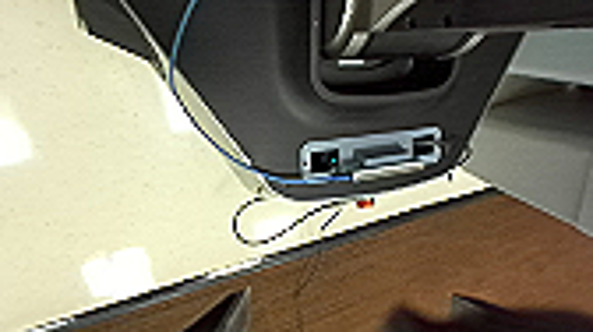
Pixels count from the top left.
Q: Camera-to-spot at pixel (44,68) range (inches)?
A: 21.5 inches
Q: What is the Euclidean distance between the spot at pixel (61,273) and the spot at pixel (312,167) (inches)?
A: 24.9 inches
Q: Report the point-to-point distance between the spot at pixel (82,241) and the spot at pixel (478,245). In inches, please.
A: 48.1 inches
Q: What is the depth value of the spot at pixel (82,241) (inches)?
A: 26.6 inches
Q: From the camera's point of view, is the spot at pixel (478,245) or the spot at pixel (262,107) farther away?
A: The spot at pixel (478,245)
Q: Give me the range from the camera to the spot at pixel (312,167). In inches, please.
A: 15.8 inches
Q: closest to cam between the spot at pixel (308,280) and the spot at pixel (61,273)?
A: The spot at pixel (61,273)
Q: what is distance between the spot at pixel (308,280) and the spot at pixel (262,107)
In inches, please.
A: 27.2 inches
